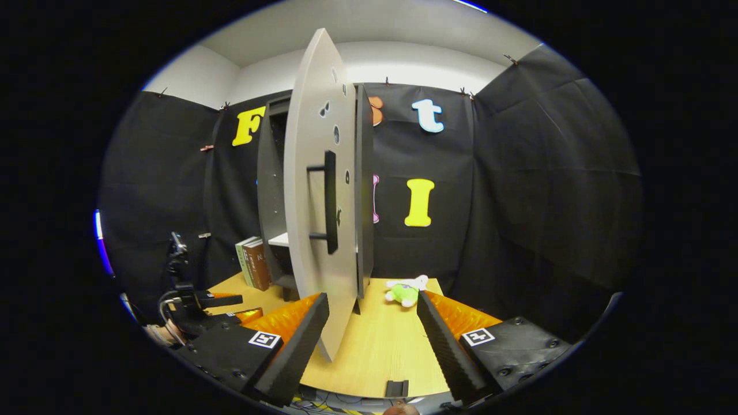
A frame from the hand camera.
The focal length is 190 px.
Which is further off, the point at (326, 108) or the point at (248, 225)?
point at (248, 225)

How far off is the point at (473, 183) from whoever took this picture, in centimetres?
101.8

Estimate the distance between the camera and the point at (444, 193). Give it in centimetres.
104.7

